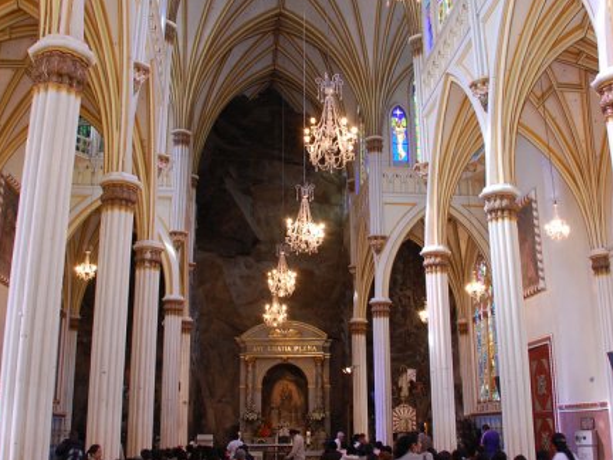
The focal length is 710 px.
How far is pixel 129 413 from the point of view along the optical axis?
1495 cm

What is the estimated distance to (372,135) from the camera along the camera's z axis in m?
22.7

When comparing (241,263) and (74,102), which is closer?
(74,102)

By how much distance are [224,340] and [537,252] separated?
55.3ft

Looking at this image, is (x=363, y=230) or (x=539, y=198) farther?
(x=363, y=230)

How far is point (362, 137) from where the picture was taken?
85.2ft

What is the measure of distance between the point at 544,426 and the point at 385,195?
8389mm

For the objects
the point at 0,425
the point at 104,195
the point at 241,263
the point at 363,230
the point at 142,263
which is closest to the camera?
the point at 0,425

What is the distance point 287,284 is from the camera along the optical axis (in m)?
22.2

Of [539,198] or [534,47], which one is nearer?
[534,47]

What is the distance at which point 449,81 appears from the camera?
53.4 ft

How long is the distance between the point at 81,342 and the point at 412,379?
13.9 meters

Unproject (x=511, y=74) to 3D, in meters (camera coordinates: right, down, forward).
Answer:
(3.90, -2.95, 13.32)

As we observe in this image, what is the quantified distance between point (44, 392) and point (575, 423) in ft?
47.6

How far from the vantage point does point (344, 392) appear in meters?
31.8

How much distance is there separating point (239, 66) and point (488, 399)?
1634 cm

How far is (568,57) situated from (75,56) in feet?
40.5

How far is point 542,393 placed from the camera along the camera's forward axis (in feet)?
63.8

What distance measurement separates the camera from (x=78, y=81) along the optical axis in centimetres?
904

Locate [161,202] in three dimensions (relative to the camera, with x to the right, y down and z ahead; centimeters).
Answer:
(-457, -87, 2237)

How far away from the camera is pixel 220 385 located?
31.6 m

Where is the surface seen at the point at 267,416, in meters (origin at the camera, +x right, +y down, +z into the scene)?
(-1.69, 8.12, 30.92)

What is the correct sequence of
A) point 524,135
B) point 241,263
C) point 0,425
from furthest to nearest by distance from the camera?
point 241,263
point 524,135
point 0,425
